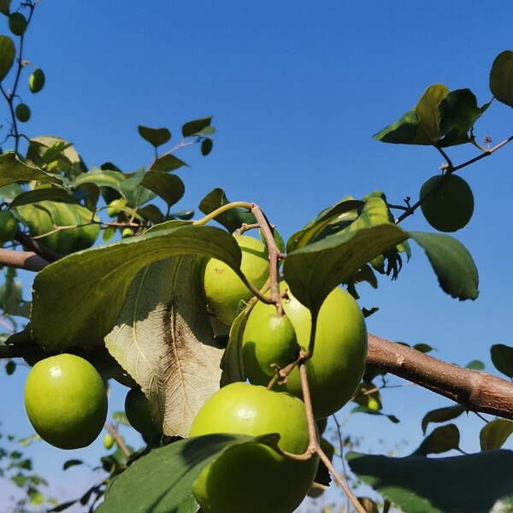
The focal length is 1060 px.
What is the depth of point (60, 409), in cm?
40.7
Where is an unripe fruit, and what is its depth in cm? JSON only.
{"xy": [328, 350], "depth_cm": 33.9}
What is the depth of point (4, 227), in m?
0.516
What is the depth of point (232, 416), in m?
0.309
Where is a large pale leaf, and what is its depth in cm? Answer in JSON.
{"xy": [109, 281], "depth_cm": 34.9}
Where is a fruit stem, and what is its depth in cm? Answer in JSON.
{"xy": [223, 209], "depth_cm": 40.0}
